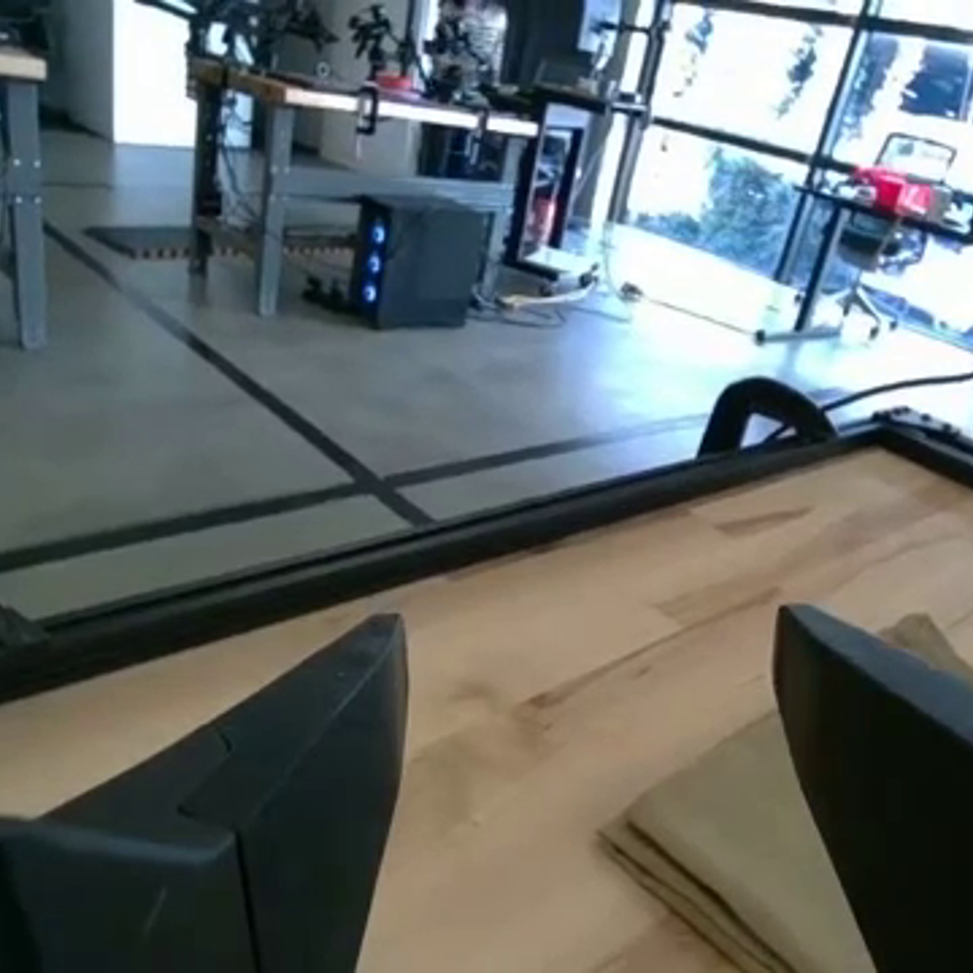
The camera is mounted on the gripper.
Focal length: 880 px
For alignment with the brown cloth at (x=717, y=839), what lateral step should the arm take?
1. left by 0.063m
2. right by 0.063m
2. right by 0.063m
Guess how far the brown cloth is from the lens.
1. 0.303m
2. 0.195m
1. 0.303m
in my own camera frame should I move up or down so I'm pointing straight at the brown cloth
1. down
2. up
1. down
